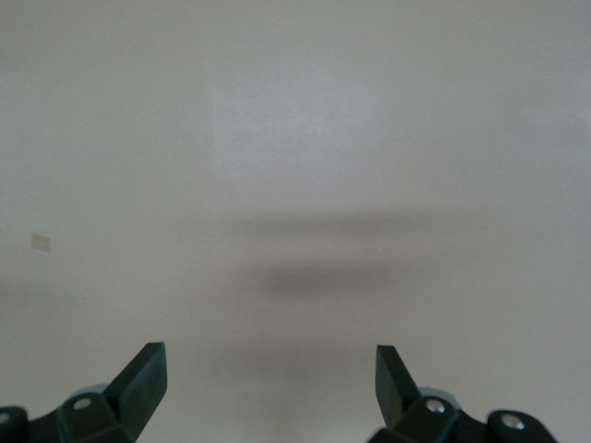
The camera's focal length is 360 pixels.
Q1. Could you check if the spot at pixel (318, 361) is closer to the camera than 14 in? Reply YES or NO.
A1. NO.

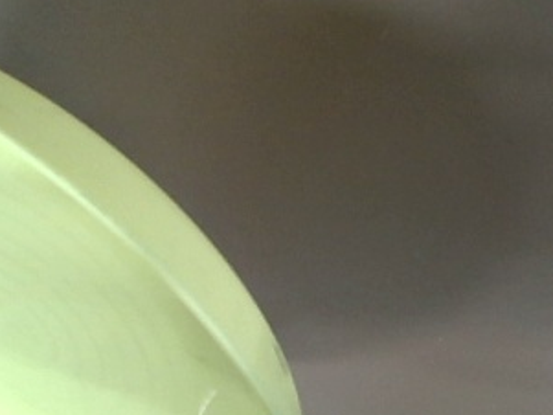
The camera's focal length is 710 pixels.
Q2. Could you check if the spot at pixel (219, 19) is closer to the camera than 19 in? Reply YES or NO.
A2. YES.

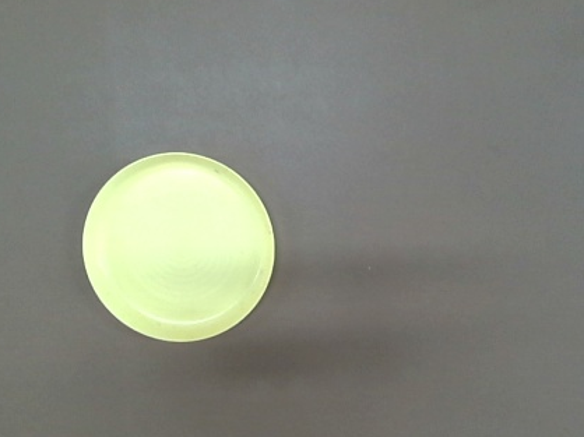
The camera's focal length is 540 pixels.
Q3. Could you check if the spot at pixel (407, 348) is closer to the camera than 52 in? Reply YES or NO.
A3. YES.

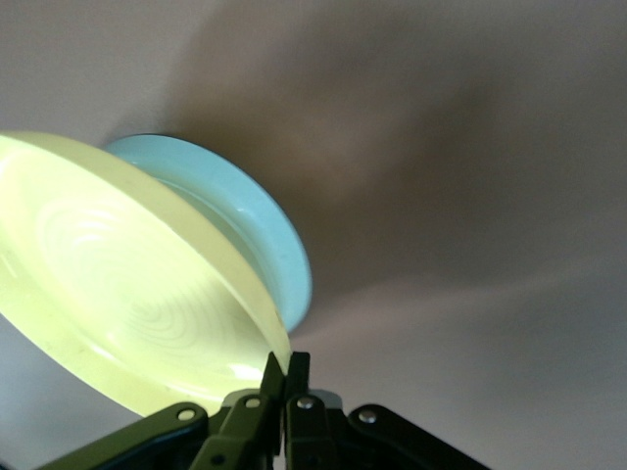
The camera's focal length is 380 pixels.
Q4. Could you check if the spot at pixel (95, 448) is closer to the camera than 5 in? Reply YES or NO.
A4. YES.

